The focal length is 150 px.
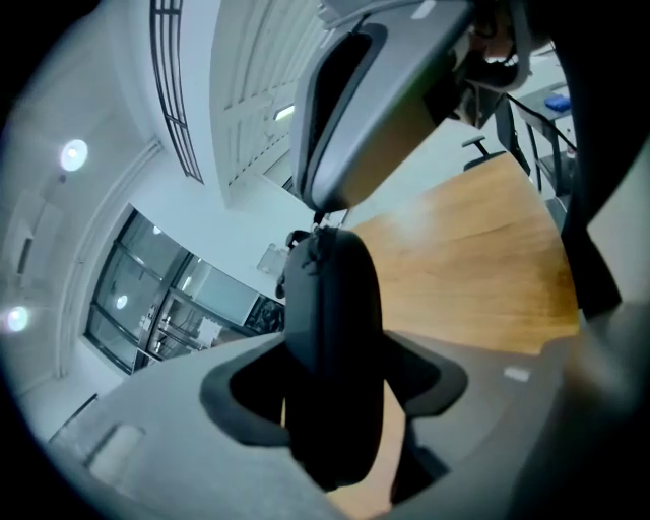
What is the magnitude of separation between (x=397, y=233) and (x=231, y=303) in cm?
345.3

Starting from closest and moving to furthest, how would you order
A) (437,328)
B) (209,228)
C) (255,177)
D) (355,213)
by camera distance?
1. (437,328)
2. (209,228)
3. (255,177)
4. (355,213)

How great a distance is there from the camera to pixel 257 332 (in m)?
2.89

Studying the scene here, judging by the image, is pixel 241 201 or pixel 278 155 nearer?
pixel 241 201

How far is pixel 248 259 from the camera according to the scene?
2.77 meters

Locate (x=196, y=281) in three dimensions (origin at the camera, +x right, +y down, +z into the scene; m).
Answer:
(-2.761, 0.513, 2.497)

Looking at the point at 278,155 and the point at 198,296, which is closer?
the point at 198,296

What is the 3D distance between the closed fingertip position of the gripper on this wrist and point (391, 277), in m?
0.34

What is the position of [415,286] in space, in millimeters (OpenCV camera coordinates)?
(199, 72, 332)

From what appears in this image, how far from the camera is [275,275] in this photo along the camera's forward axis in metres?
2.93

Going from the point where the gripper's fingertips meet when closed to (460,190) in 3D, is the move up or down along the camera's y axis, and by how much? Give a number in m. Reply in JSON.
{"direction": "up", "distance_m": 0.243}

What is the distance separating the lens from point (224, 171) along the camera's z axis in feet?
5.99

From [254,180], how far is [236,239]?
1.37 meters

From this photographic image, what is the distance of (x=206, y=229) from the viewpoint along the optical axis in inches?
95.22

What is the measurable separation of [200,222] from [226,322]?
2.06 metres

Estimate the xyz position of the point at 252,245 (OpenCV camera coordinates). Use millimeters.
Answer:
(-1571, -229, 2816)

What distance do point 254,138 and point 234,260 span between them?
2.34 meters

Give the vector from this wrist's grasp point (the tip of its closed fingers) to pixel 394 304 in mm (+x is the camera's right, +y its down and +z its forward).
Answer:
(149, 65, 247)

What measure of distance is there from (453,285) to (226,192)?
3.18 meters

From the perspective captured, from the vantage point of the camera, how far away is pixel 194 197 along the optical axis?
7.537ft

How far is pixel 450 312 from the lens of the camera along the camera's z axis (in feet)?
0.78

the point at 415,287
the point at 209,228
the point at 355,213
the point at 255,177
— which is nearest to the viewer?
the point at 415,287

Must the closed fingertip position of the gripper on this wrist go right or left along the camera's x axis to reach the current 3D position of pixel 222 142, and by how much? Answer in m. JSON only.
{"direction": "left", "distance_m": 1.314}

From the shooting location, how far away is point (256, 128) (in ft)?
6.63

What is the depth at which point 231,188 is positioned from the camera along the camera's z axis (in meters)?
2.67

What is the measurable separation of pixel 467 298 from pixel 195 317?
383.8cm
